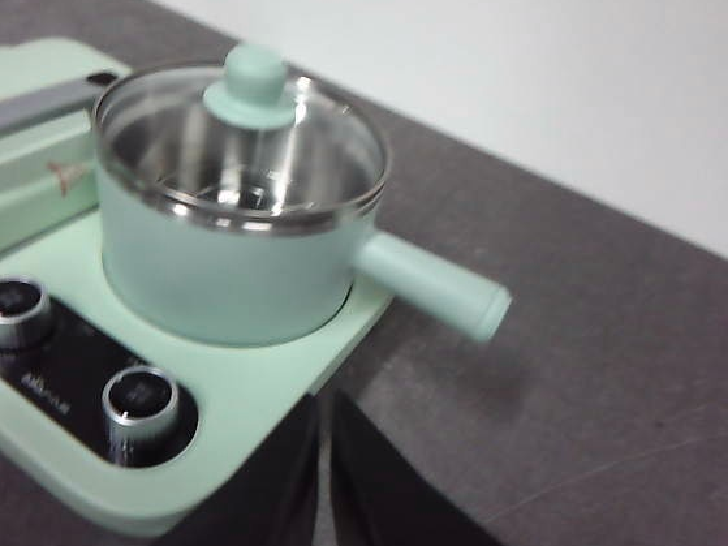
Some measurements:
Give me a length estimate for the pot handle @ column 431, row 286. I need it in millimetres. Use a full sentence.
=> The longest visible dimension of the pot handle @ column 431, row 286 is 79 mm.
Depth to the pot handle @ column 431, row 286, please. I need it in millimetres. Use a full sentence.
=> From where the picture was taken, the pot handle @ column 431, row 286 is about 298 mm away.
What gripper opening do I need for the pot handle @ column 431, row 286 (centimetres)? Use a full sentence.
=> To fit around the pot handle @ column 431, row 286, the fingers should spread 2.8 cm.
